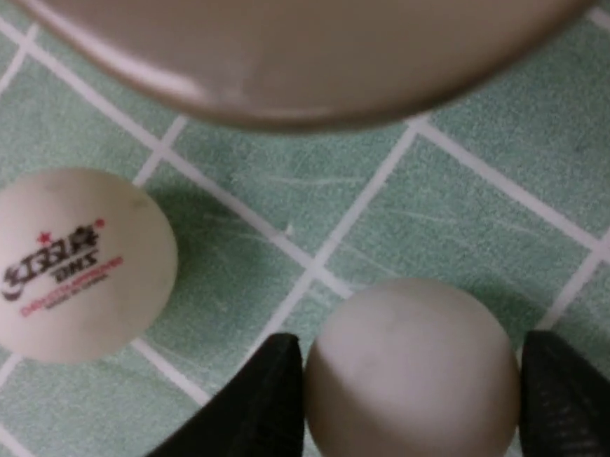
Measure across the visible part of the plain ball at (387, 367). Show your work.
Real span ≈ 3.6 cm
Endpoints: (306, 367), (517, 367)
Span in the image = 517 - 306 = 211 px
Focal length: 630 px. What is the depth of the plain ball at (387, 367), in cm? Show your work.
Distance from the camera = focal length × real span / span in the image = 630 × 3.6 / 211 = 10.7 cm
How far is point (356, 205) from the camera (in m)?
0.143
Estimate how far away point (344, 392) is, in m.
0.103
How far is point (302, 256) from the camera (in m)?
0.144
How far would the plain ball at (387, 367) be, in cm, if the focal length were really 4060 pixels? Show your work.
Distance from the camera = focal length × real span / span in the image = 4060 × 3.6 / 211 = 69.3 cm
